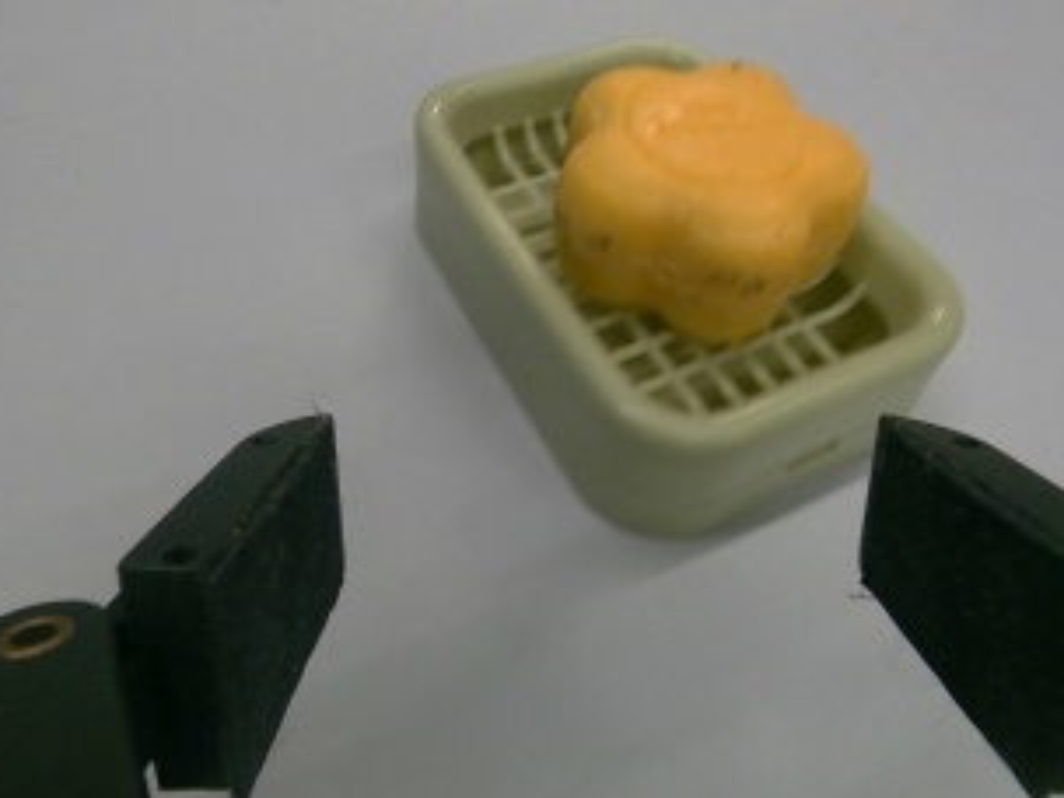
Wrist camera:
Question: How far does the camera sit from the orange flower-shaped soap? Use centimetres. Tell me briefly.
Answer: Looks like 14.1 cm.

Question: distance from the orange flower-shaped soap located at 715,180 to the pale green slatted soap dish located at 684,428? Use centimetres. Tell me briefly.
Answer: Approximately 4.7 cm.

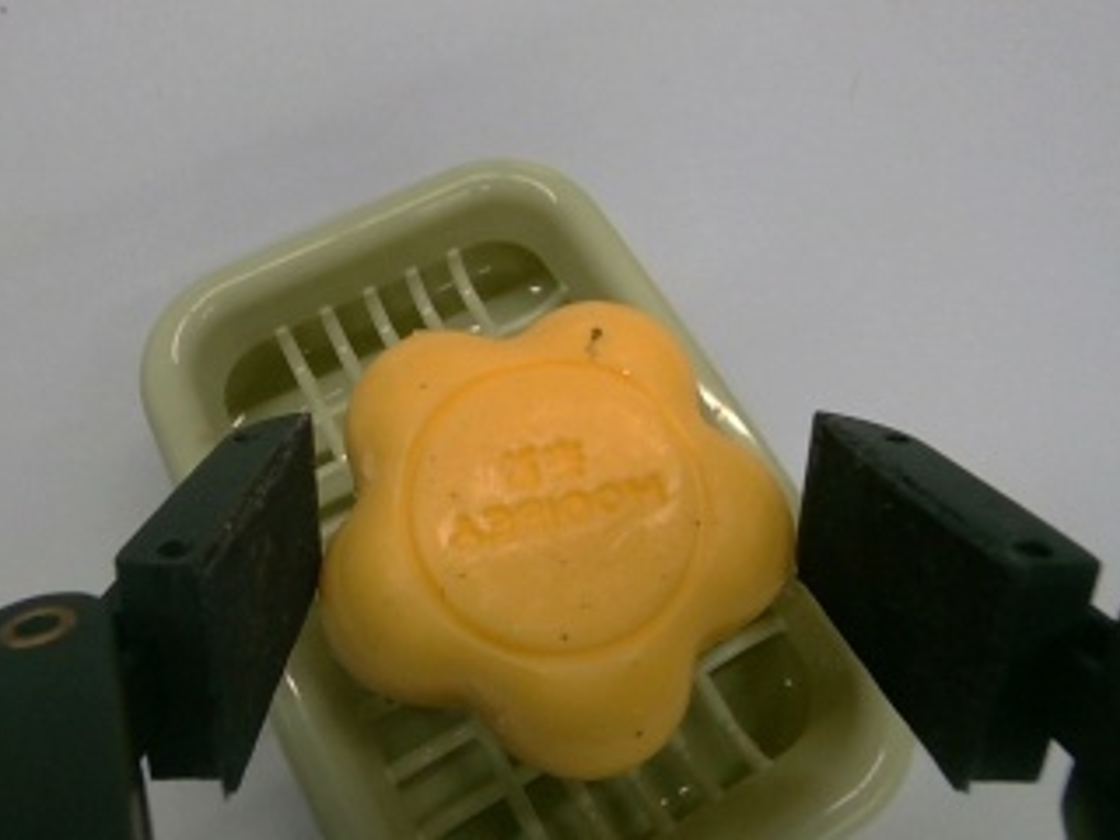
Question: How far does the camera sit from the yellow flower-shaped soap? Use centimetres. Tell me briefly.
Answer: Looks like 9.2 cm.

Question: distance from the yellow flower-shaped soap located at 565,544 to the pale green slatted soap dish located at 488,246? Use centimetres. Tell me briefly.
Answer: Approximately 7.1 cm.

